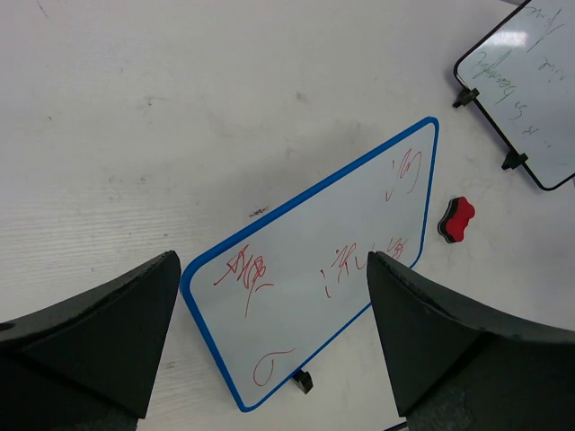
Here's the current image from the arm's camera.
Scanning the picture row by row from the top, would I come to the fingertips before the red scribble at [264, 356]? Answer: Yes.
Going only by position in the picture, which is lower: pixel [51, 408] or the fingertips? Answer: Pixel [51, 408] is lower in the picture.
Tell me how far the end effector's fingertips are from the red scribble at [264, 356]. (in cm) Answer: It measures 20.8 cm.
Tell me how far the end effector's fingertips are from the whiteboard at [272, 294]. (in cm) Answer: It measures 15.1 cm.
